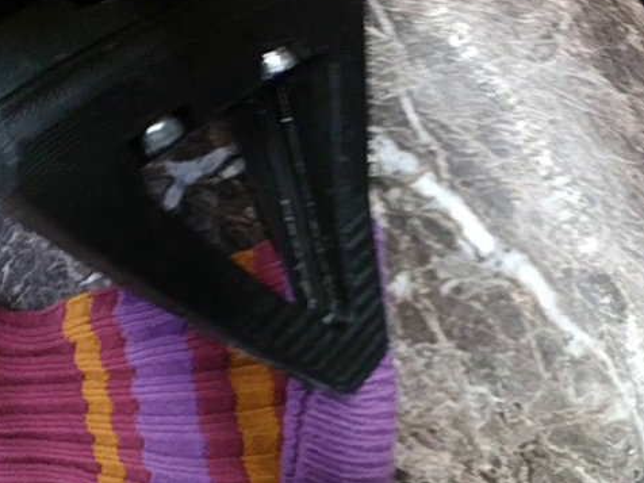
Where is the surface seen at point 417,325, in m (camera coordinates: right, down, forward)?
(0.022, 0.020, 0.106)

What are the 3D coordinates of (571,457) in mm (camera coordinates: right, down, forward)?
(62, 53, 95)

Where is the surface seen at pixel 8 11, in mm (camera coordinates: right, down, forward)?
(-36, -27, 41)

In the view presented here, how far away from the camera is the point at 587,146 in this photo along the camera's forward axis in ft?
0.324

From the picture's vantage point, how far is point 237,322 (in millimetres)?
69

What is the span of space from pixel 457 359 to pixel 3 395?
14.4 centimetres

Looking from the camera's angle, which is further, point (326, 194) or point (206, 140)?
point (206, 140)

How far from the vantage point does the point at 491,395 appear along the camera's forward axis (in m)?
0.101

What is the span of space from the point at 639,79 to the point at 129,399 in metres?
0.161

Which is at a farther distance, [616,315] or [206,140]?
[206,140]

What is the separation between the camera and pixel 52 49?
41mm

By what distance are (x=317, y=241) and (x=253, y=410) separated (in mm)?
47

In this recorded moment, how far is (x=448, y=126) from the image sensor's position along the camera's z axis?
107 millimetres

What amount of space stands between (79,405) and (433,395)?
0.333 feet

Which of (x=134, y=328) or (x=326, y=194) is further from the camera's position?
(x=134, y=328)

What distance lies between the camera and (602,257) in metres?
0.097

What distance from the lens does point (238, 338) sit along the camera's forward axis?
7.1 cm

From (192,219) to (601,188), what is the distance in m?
0.104

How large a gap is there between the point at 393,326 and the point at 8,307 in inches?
5.12

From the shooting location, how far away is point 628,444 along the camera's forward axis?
92 millimetres

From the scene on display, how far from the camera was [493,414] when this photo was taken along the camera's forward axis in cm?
10.1
